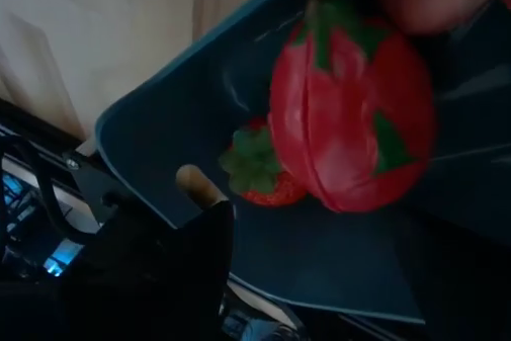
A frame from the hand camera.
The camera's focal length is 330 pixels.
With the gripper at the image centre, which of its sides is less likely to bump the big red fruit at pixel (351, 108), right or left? left
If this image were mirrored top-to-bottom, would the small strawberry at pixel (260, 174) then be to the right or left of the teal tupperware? right
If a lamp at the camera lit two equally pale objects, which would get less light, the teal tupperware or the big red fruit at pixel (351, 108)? the teal tupperware
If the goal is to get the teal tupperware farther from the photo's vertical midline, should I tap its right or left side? right
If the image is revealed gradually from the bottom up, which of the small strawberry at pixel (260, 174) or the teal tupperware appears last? the teal tupperware
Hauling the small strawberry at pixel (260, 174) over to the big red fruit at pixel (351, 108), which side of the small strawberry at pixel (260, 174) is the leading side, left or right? right
